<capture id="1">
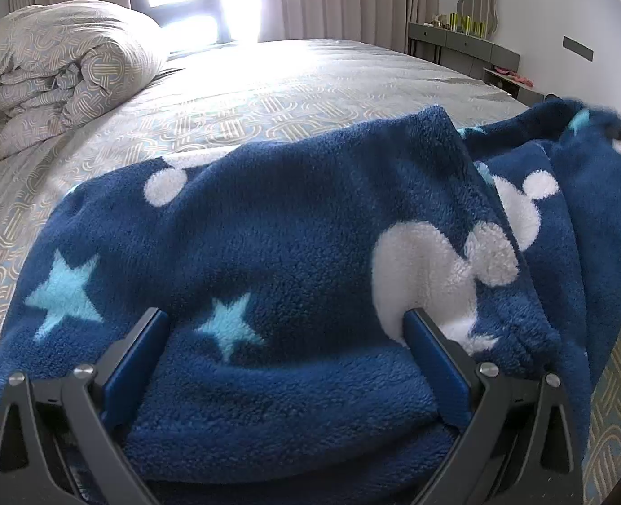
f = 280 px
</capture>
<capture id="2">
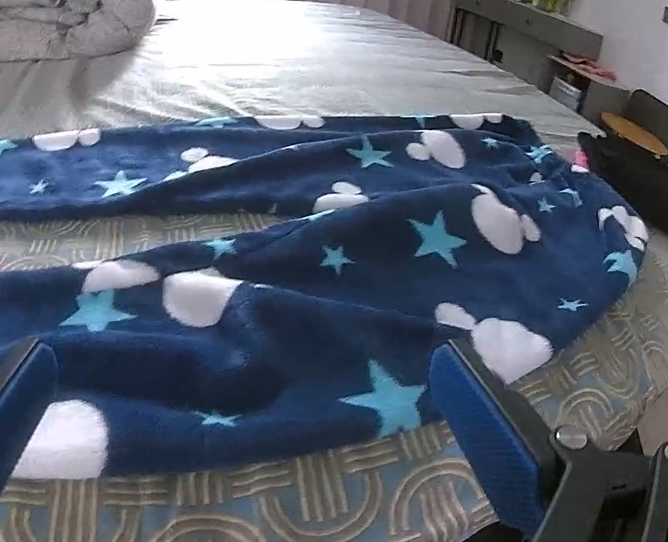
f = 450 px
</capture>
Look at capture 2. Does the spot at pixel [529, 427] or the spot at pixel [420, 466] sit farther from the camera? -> the spot at pixel [420, 466]
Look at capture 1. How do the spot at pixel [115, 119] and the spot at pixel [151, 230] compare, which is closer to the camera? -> the spot at pixel [151, 230]
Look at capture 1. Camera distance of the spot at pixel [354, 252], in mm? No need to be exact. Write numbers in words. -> one hundred eight millimetres
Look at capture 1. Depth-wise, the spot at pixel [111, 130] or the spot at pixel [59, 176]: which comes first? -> the spot at pixel [59, 176]
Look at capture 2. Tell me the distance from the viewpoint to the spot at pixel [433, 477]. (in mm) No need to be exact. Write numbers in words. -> two hundred nineteen millimetres
